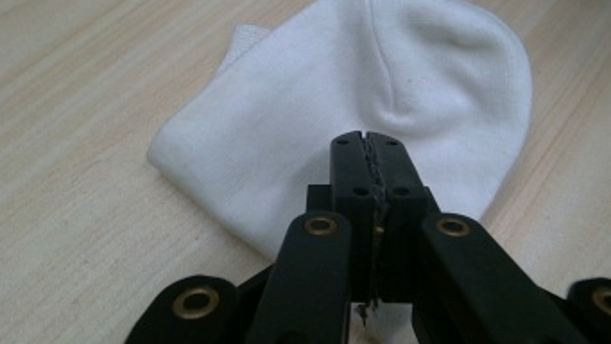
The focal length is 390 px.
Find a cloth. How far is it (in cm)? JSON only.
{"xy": [393, 61], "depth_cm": 9.5}
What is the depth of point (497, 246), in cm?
6.4
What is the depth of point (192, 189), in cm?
10.1
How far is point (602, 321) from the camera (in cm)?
5.3
